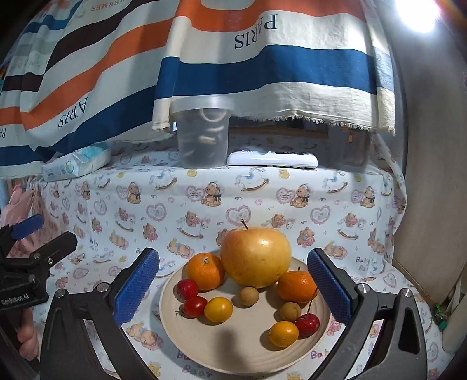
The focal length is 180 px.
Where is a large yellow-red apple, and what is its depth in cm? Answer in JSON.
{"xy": [255, 255], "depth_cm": 18.4}
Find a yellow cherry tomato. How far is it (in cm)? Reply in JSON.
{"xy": [219, 309], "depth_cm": 15.7}
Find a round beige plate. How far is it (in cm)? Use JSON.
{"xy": [237, 346], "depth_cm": 13.3}
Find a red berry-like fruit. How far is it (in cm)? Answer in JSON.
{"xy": [307, 324], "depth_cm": 13.4}
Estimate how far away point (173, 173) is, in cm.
25.5
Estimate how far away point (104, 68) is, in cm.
20.2
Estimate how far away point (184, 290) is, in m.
0.18
